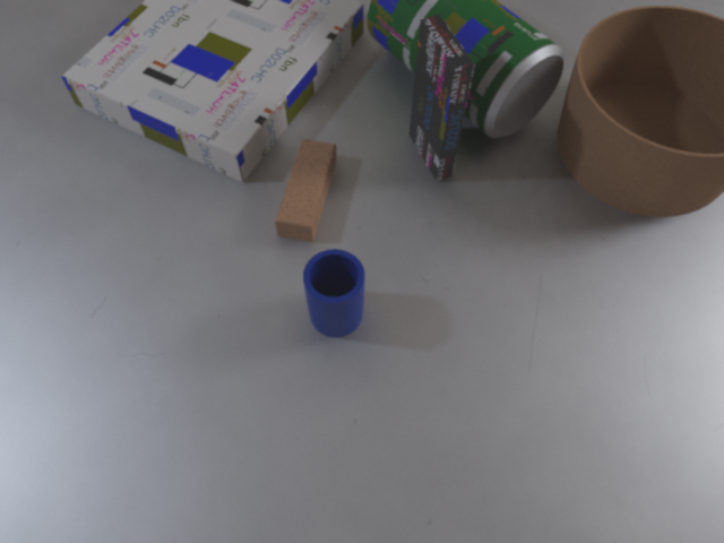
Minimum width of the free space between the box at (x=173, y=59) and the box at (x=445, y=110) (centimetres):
7.3
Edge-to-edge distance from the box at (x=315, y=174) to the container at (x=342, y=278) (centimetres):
3.3
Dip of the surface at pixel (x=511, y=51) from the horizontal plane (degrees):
17
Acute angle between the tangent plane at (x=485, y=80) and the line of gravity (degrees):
34
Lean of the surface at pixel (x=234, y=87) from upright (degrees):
90
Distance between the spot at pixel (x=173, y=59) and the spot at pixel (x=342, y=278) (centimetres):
19.5
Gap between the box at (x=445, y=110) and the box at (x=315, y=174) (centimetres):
5.1
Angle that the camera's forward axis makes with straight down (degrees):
30
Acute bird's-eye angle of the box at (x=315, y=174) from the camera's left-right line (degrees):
79
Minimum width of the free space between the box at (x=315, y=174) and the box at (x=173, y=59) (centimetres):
2.2
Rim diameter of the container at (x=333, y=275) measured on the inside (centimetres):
2.5
